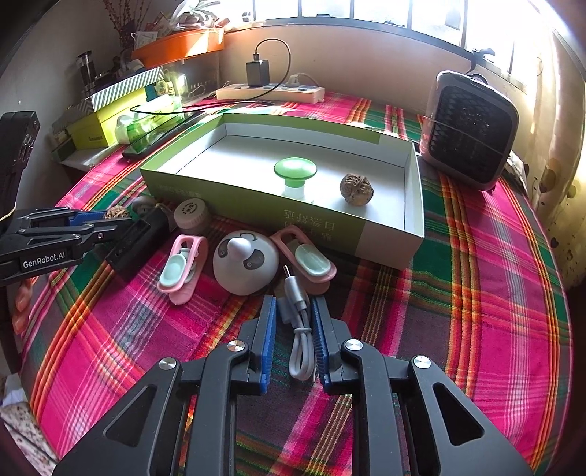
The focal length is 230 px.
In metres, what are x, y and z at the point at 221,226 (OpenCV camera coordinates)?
(-0.055, -0.015, 0.169)

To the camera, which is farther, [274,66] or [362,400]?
[274,66]

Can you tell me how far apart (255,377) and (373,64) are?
61.5cm

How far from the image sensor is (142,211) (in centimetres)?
16.5

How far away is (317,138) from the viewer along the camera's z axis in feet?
0.786

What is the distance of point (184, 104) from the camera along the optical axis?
465mm

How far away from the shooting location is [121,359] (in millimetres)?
101

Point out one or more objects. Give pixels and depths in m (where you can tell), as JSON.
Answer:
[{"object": "coiled grey USB cable", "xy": [300, 330]}, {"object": "green-sided open box", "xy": [256, 209], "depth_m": 0.151}, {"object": "green mushroom toy", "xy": [295, 172], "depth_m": 0.160}, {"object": "small black heater", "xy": [470, 131]}, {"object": "beige round cap", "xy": [192, 216], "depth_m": 0.153}, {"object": "panda-faced dome", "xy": [244, 261], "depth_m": 0.127}]

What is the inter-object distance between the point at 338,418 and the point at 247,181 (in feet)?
0.659

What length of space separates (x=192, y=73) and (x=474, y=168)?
0.671 meters

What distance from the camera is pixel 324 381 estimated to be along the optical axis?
0.064 metres

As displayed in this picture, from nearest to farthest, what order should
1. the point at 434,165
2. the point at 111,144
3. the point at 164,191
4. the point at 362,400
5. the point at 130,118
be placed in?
1. the point at 362,400
2. the point at 164,191
3. the point at 434,165
4. the point at 130,118
5. the point at 111,144

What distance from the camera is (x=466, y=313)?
0.118 metres

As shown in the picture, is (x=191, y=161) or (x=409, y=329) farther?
(x=191, y=161)

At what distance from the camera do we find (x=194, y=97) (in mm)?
494

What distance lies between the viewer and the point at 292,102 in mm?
387

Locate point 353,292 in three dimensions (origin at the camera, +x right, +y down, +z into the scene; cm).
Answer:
(3.9, 2.9, 13.4)
